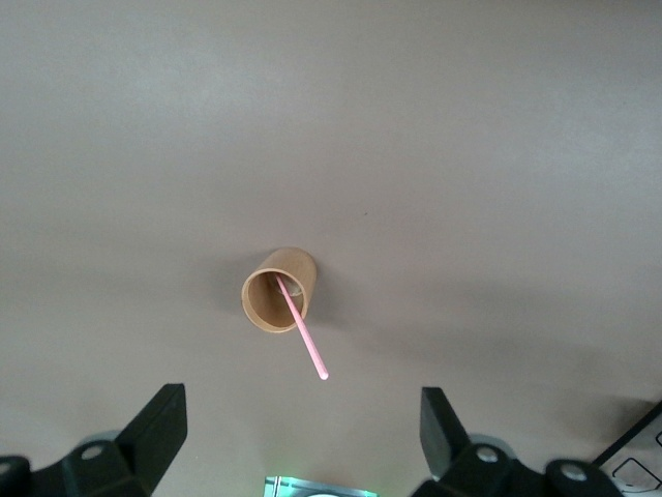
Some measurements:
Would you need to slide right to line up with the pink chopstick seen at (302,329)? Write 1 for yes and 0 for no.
0

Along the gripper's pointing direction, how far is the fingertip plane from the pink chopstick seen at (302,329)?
Around 292 mm

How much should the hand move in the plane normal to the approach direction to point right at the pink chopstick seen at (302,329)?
Left by 22 mm, down by 66 mm

